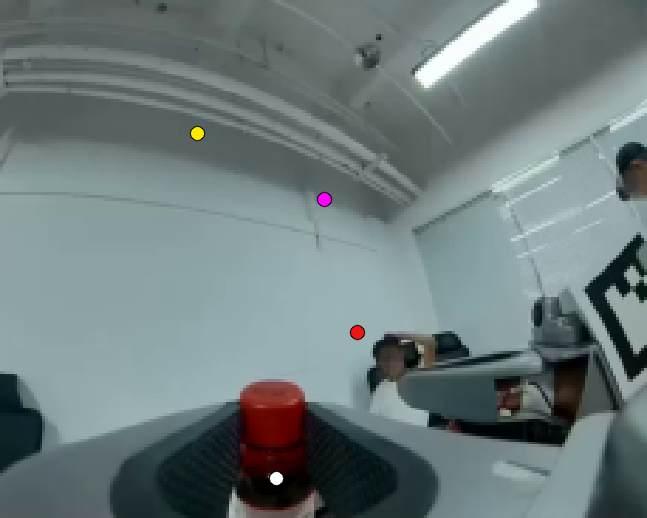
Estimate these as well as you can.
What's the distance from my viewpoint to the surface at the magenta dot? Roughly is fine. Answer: 2.3 m
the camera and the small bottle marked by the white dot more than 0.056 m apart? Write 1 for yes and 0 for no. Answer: 1
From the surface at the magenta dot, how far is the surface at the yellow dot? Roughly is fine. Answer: 1.3 m
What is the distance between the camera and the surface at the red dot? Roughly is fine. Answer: 1.8 m
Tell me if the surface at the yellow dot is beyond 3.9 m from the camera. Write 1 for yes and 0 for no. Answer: 0
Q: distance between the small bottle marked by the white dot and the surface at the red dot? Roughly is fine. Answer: 1.8 m
